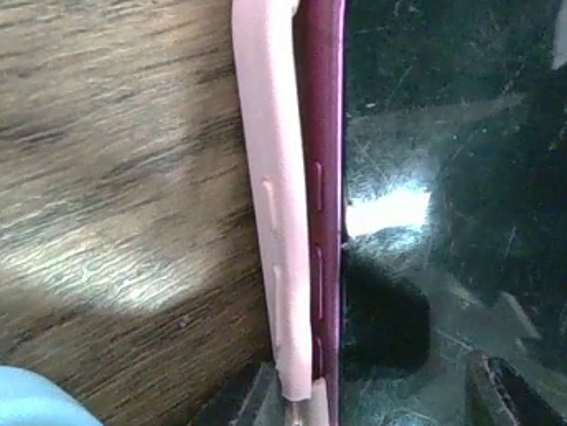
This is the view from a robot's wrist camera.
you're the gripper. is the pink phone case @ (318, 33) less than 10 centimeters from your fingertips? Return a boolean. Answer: True
